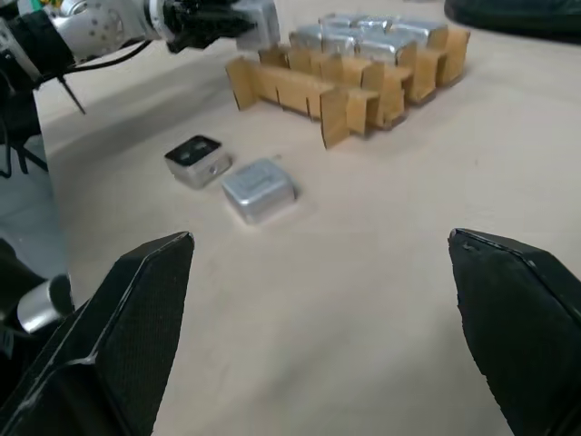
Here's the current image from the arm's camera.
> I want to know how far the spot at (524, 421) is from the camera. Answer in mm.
68 mm
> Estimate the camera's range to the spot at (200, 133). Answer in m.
0.373 m
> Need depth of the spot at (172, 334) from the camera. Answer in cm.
8.2 cm
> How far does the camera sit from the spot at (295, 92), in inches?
13.6 in
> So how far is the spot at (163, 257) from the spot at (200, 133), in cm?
31.4 cm
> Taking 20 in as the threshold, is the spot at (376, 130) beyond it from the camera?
no
